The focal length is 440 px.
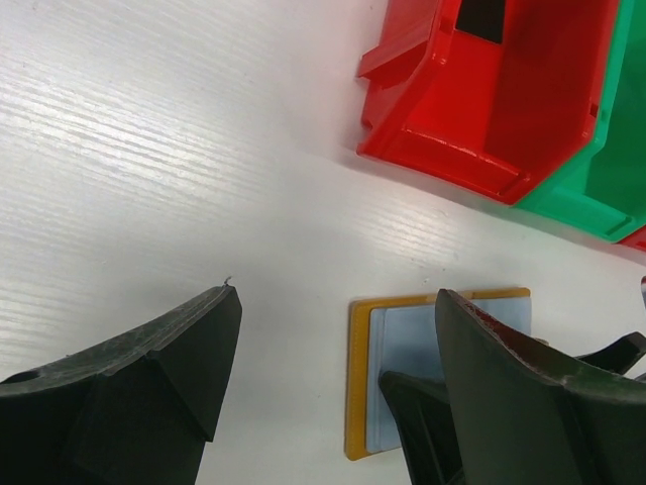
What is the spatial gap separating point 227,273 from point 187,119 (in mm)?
81

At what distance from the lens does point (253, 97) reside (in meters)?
0.236

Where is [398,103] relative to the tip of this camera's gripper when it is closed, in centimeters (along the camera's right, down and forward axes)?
(3.2, -8.5, 5.9)

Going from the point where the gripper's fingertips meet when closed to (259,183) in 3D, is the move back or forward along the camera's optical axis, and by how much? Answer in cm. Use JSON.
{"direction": "forward", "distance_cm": 9.2}

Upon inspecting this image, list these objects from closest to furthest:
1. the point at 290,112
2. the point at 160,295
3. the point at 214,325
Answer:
the point at 214,325 < the point at 160,295 < the point at 290,112

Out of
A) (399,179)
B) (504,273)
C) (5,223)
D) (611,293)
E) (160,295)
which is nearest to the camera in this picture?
(5,223)

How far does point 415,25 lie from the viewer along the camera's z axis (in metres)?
0.214

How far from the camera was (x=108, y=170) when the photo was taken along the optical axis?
211 mm

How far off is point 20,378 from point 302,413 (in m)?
0.206

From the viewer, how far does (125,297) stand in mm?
218

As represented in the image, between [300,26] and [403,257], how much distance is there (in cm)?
15.0

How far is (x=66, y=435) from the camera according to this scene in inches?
2.47

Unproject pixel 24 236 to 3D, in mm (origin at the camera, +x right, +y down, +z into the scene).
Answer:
(-131, -2, 200)

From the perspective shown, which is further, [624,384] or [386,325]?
[386,325]

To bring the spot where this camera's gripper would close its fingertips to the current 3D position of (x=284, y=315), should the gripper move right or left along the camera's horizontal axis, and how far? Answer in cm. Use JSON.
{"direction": "left", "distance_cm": 2.6}

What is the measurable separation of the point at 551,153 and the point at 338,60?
13.8 cm

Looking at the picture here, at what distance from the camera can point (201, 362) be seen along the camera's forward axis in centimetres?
11.5

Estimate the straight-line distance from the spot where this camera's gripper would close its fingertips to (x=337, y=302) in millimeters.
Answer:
119

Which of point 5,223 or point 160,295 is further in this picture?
point 160,295

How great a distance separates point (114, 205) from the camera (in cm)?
21.3

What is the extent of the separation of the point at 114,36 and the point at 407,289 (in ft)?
0.699

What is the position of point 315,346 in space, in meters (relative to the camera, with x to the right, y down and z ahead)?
(-0.004, 0.062, 0.263)

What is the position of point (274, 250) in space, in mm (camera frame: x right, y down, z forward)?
(-27, 4, 247)

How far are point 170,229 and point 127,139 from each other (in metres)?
0.047

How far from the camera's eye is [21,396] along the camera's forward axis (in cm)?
5.6

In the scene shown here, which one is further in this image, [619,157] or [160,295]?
[619,157]

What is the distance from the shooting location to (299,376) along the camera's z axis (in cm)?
25.9
